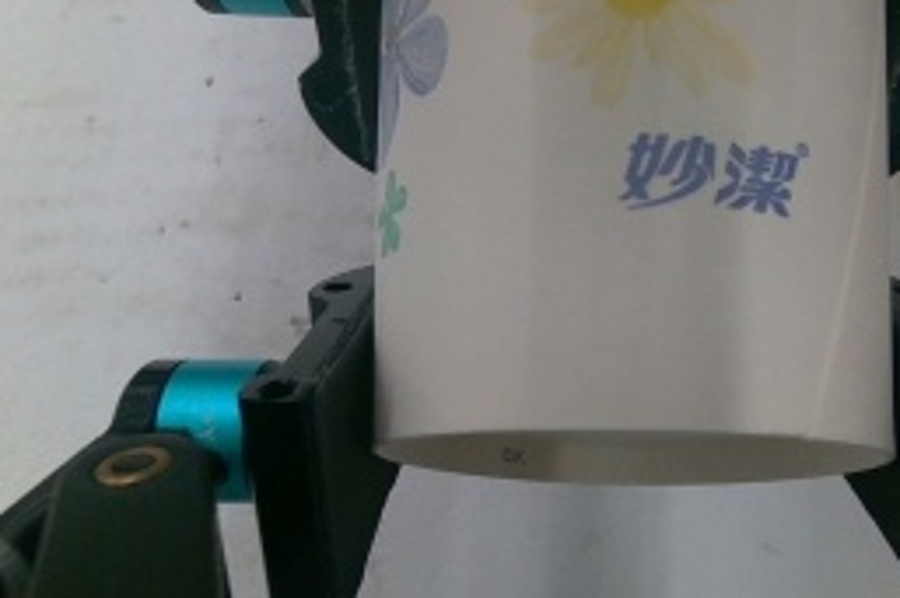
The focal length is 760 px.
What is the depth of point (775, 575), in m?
0.181
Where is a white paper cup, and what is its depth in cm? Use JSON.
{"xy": [635, 323], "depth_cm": 6.1}
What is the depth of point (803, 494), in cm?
18.6
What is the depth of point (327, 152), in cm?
21.5
